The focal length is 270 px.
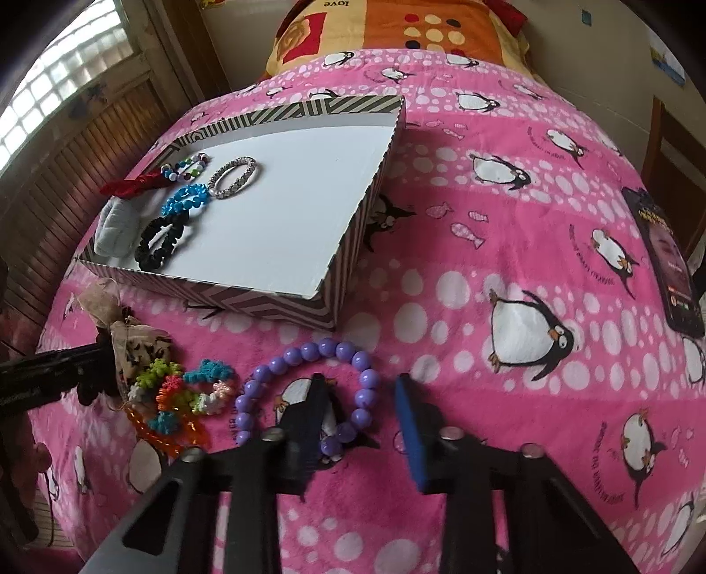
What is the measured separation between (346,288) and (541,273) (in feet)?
0.386

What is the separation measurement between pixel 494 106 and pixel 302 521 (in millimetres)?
400

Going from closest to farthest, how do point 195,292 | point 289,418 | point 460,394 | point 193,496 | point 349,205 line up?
point 193,496, point 289,418, point 460,394, point 195,292, point 349,205

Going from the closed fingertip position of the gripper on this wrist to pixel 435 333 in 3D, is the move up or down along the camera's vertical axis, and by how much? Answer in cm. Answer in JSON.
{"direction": "up", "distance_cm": 2.7}

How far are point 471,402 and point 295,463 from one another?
0.271 feet

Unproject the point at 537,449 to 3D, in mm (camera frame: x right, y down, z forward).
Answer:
(57, 42, 63)

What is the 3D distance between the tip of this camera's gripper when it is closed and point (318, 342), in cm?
3.0

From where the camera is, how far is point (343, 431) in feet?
0.360

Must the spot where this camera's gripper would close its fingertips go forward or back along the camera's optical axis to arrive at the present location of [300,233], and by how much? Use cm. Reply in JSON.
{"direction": "forward", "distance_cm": 4.4}

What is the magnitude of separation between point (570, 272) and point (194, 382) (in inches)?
9.29

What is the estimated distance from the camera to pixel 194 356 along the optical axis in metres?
0.145

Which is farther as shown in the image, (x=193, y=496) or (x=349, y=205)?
(x=349, y=205)

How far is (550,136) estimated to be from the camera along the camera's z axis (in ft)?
0.608

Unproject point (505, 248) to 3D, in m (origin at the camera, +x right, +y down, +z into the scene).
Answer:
(0.093, -0.040, 0.147)

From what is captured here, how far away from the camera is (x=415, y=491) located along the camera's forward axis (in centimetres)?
9.8

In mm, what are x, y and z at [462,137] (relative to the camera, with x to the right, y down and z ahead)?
(103, -169, 206)

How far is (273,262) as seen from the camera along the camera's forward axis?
16.5 cm

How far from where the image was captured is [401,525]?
0.091m

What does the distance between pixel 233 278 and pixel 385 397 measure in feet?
0.399

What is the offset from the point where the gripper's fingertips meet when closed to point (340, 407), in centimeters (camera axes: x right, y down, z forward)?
(-0.8, 0.7, -0.8)

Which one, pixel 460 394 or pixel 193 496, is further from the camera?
pixel 460 394

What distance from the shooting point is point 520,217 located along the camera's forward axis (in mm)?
156

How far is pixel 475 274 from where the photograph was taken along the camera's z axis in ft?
0.465

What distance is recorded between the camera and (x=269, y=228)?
181mm

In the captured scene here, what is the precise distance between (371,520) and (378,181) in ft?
0.583

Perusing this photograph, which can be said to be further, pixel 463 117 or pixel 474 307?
pixel 463 117

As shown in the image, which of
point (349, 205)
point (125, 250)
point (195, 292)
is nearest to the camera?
point (195, 292)
